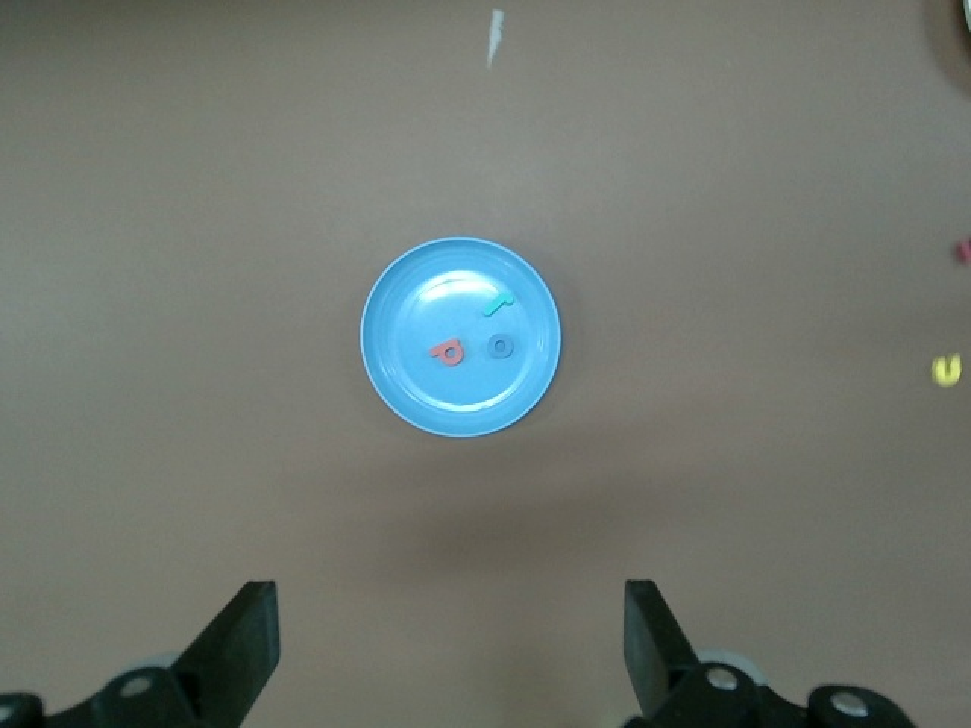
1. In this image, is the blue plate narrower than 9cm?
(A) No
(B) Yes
(A) No
